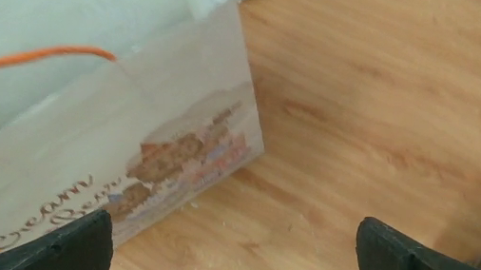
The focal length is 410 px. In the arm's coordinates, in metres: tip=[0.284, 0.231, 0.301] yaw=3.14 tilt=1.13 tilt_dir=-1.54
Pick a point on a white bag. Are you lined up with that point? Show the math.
White bag: at (56, 117)
Going straight down, the gripper lands at: (267, 256)
Error right in the image ≈ -0.090 m
Error up in the image ≈ 0.054 m
Image right, in the arm's axes = (cos(yaw), sin(yaw)) = (cos(3.14), sin(3.14)) = (-1.000, 0.002)
Image up, in the arm's axes = (-sin(yaw), cos(yaw)) = (-0.002, -1.000)
Move = error right * image right + error up * image up = -0.090 * (-1.000, 0.002) + 0.054 * (-0.002, -1.000) = (0.090, -0.054) m
New position = tip + move = (0.284, 0.231) + (0.090, -0.054) = (0.374, 0.177) m
Distance to move = sqrt(0.090^2 + (-0.054)^2) = 0.105 m
Lined up (within 0.02 m)? 0.105 >= 0.02, so no
